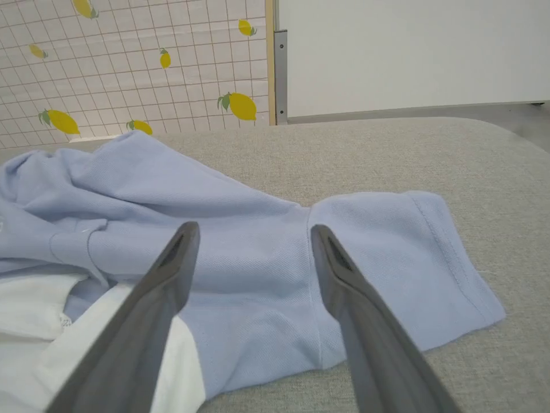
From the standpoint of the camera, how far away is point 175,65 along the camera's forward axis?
2.539 ft

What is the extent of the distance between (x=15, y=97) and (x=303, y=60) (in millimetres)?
931

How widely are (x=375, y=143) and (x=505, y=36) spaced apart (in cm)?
100.6

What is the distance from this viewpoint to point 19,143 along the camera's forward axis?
0.87 m

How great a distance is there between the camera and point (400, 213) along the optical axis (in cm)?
21.6

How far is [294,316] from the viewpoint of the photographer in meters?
0.17

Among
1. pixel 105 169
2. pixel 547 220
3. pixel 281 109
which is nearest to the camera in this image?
pixel 105 169

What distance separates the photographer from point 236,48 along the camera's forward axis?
2.505 feet

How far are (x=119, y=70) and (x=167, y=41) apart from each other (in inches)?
6.68

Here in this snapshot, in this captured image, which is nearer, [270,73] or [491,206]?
[491,206]

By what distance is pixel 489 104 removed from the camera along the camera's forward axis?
1126 mm

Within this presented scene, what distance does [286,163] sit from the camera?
1.034 feet

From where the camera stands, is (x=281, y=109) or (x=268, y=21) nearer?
(x=268, y=21)

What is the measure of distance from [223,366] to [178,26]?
826mm

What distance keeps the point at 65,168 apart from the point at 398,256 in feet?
0.87

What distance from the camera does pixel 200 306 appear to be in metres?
0.18

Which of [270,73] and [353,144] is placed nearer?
[353,144]

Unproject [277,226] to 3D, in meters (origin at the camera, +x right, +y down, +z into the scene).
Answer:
(0.001, 0.015, 0.205)

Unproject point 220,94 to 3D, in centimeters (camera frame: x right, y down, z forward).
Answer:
(-16.3, -33.8, 83.8)

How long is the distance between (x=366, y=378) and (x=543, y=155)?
0.41 meters

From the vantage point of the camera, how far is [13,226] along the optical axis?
0.18 meters

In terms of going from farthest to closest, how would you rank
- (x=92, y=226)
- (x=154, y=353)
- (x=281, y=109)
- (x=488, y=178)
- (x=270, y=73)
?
(x=281, y=109)
(x=270, y=73)
(x=488, y=178)
(x=92, y=226)
(x=154, y=353)

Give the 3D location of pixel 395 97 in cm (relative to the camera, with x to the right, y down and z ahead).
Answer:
(43.8, -39.9, 108.0)
